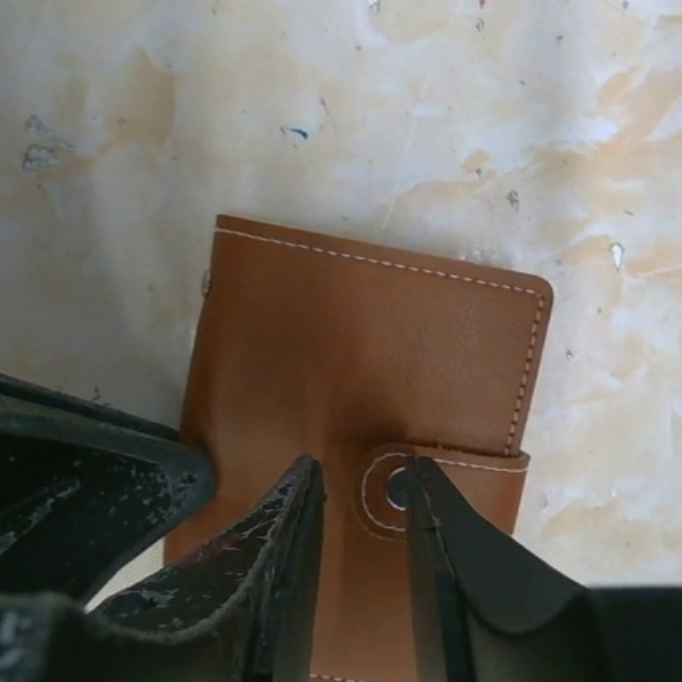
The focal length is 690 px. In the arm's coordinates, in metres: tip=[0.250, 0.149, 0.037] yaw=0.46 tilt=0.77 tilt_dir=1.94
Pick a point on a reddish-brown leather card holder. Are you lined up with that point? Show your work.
Reddish-brown leather card holder: pixel (372, 343)
Spot straight below the gripper: (361, 449)
Offset right in the picture ~ 0.003 m
Offset up in the picture ~ 0.026 m
Picture right, in the arm's axes = (cos(yaw), sin(yaw)) = (cos(0.46), sin(0.46)) = (0.896, 0.444)
Picture up, in the arm's axes = (-sin(yaw), cos(yaw)) = (-0.444, 0.896)
Move = offset right * picture right + offset up * picture up = 0.003 * (0.896, 0.444) + 0.026 * (-0.444, 0.896) = (-0.009, 0.025) m
New position = tip + move = (0.250, 0.149) + (-0.009, 0.025) = (0.241, 0.174) m
Distance to move = sqrt((-0.009)**2 + 0.025**2) = 0.027 m
Lined up (within 0.02 m)? 0.027 >= 0.02, so no
